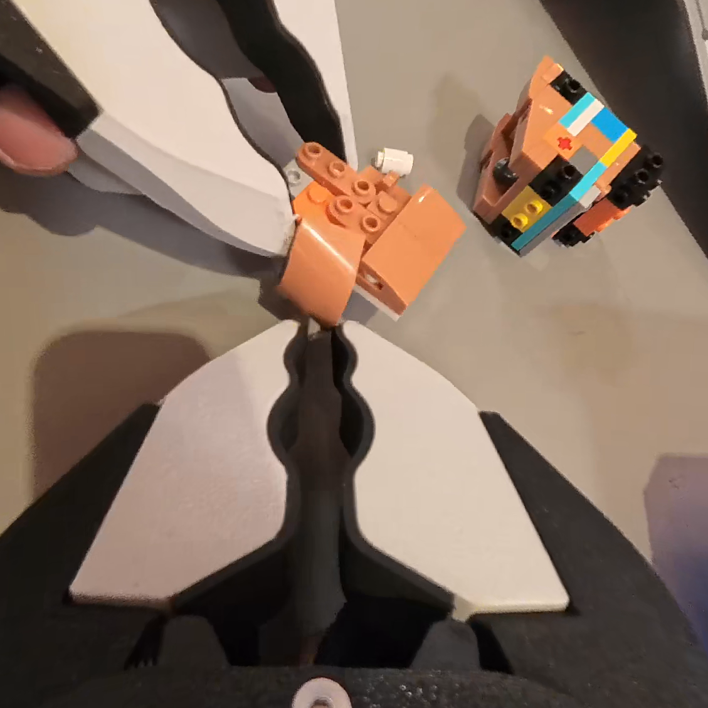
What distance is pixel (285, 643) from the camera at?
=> That's 13.1 centimeters.
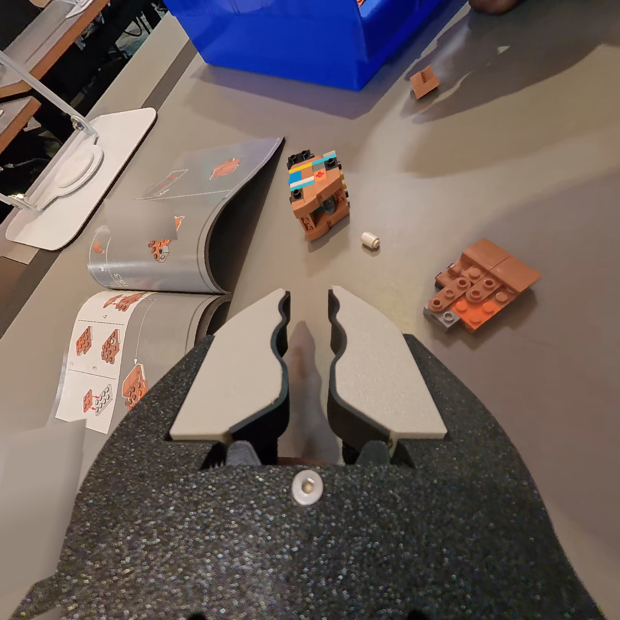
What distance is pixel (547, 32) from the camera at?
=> That's 18.9 centimeters.
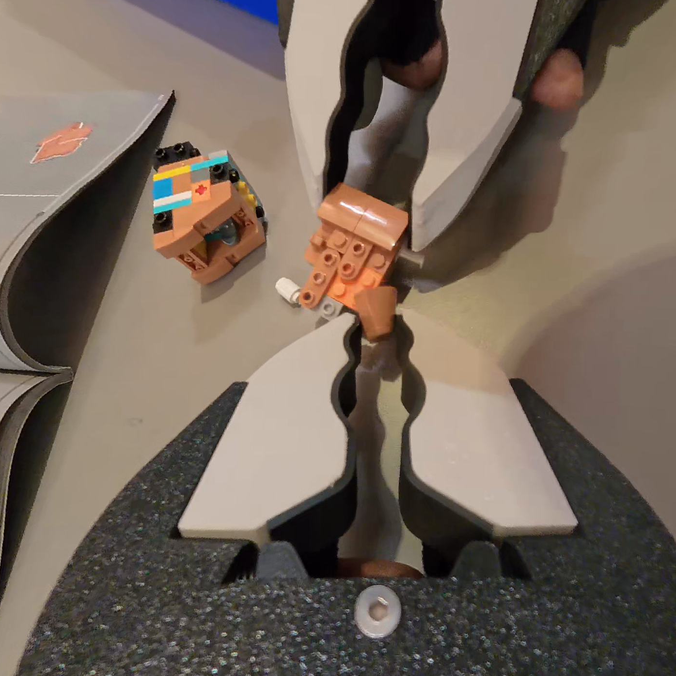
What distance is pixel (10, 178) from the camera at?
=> That's 20.6 centimeters.
